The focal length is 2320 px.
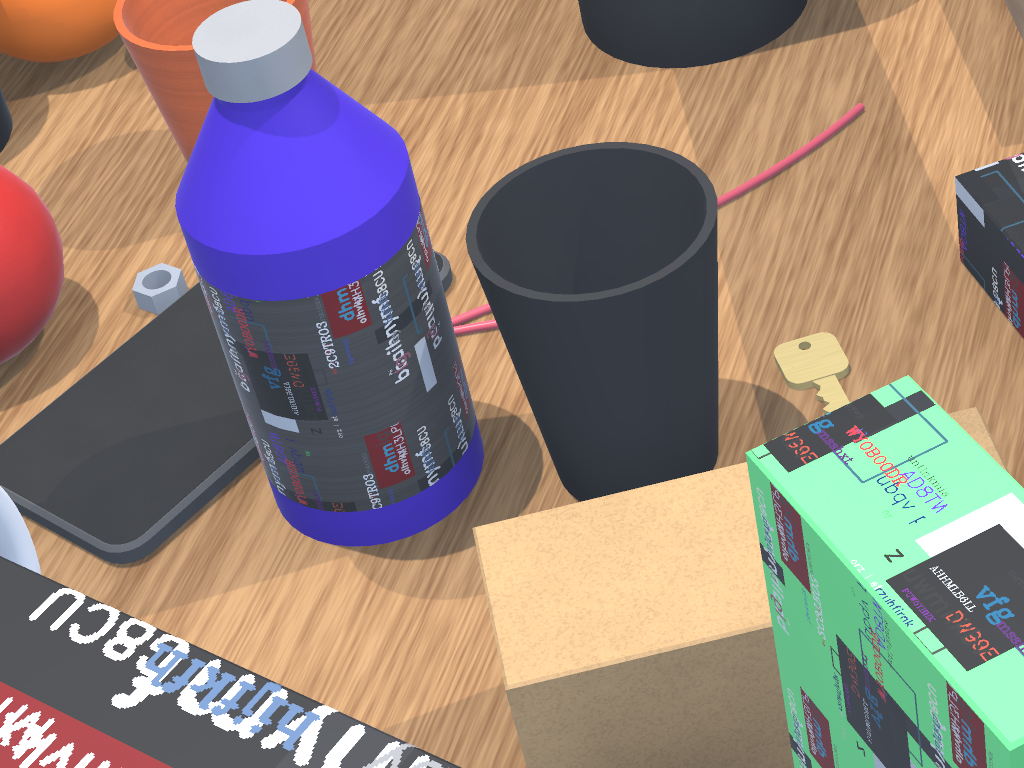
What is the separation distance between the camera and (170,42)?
0.843m

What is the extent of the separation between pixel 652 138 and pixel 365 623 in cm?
23.9

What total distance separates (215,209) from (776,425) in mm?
189

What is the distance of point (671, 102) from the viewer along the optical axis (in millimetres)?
847

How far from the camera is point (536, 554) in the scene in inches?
23.63

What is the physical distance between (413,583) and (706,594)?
0.440ft

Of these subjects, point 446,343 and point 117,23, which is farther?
point 117,23

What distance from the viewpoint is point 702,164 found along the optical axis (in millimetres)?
816

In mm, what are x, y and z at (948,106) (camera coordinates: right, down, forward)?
(153, -98, 815)

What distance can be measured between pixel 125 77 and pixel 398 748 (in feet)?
2.021

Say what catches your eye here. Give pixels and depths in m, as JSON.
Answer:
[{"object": "cup", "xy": [616, 347], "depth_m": 0.639}, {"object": "nut", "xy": [158, 287], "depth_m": 0.817}]

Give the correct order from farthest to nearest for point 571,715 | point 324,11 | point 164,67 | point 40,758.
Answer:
point 324,11 → point 164,67 → point 571,715 → point 40,758

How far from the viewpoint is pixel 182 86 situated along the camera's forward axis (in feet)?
2.627

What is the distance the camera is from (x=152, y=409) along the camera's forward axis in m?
0.757

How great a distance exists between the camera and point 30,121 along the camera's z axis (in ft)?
3.003

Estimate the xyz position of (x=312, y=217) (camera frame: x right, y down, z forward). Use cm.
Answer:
(-5.4, -4.5, 62.7)

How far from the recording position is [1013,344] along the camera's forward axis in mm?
719

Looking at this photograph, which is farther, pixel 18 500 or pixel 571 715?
pixel 18 500
